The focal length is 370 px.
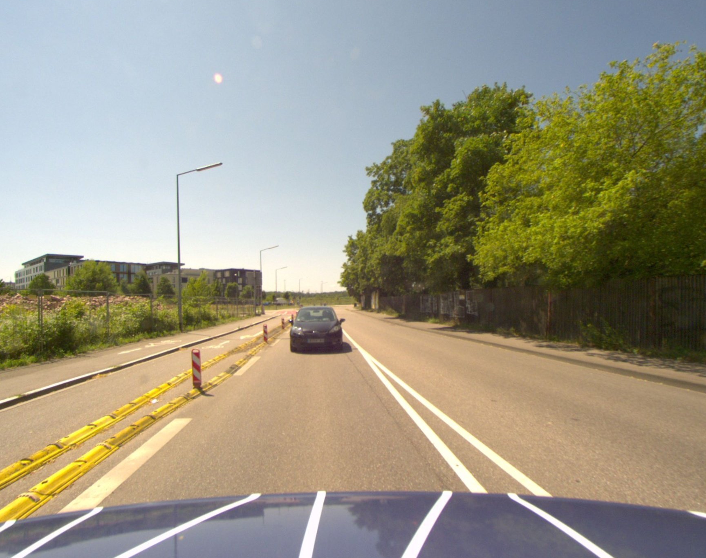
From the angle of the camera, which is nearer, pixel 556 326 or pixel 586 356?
pixel 586 356

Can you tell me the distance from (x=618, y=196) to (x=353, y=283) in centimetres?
5340

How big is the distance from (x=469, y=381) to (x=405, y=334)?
11195 mm

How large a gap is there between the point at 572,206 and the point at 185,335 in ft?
56.1

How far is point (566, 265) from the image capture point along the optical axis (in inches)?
463

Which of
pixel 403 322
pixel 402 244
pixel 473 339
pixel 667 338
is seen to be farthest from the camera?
pixel 403 322

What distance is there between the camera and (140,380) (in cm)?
798

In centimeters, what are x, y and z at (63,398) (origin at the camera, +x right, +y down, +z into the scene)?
(-544, 224, 640)

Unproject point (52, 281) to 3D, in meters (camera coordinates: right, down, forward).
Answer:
(-50.28, 0.47, 58.29)

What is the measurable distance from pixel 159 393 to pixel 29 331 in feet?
20.3

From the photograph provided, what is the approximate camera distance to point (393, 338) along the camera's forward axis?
17265mm

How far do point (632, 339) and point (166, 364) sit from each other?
1330 centimetres

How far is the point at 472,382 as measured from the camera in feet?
26.0

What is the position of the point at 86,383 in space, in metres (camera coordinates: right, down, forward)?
(-5.75, 2.23, 7.41)

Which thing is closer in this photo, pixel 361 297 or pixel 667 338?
pixel 667 338

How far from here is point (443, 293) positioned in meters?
24.7

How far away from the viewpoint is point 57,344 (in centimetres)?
1036

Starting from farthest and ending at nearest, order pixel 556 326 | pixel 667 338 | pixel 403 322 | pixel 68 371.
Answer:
pixel 403 322 → pixel 556 326 → pixel 667 338 → pixel 68 371

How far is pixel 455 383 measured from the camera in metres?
7.76

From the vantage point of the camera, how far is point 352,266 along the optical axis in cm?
5264

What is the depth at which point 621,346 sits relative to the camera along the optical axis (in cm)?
1098

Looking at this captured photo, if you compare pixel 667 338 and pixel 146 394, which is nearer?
pixel 146 394

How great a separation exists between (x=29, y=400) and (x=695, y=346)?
47.2 ft
